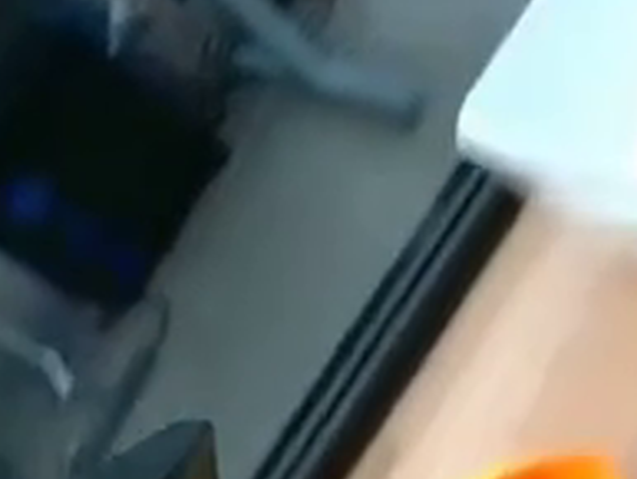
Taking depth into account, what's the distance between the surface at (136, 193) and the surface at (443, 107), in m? Roughly 0.845m.
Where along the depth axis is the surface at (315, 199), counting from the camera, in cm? Somewhere near 245.5cm.
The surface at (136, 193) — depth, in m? 2.719m, roughly.
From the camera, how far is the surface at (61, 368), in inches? The camera is 105.5in from the surface at (61, 368).
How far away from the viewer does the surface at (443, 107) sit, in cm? 230.5cm from the camera.
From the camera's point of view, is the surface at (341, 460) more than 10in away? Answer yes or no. yes
